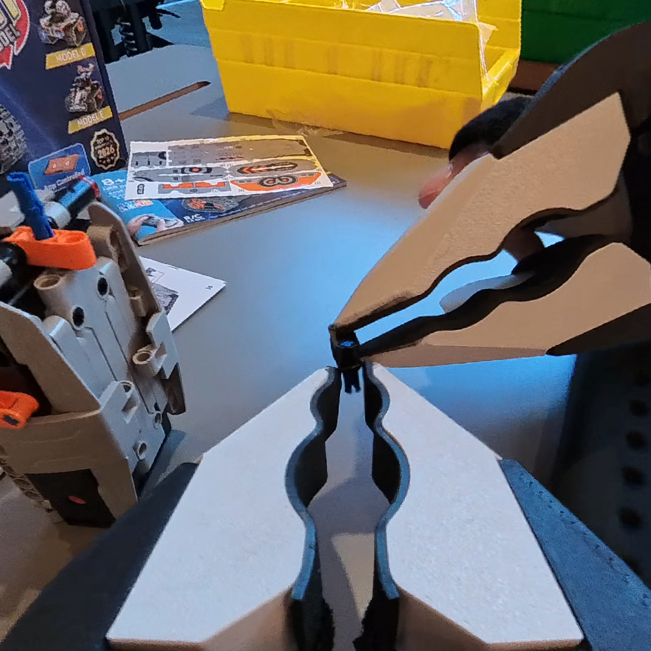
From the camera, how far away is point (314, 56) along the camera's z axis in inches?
20.63

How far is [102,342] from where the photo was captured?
0.533 ft

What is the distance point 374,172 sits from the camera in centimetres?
47.8

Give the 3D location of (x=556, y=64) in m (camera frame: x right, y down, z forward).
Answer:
(0.314, -0.337, 0.710)

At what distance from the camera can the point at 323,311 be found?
309 mm

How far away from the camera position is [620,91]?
0.484ft

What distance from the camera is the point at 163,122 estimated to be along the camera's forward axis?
0.585 metres

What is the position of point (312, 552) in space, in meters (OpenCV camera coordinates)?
(-0.002, 0.036, 0.071)

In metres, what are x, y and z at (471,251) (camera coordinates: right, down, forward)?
(0.043, -0.019, 0.145)

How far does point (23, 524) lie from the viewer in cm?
19.4

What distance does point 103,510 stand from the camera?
183 mm

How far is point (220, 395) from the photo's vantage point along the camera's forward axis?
9.90 inches
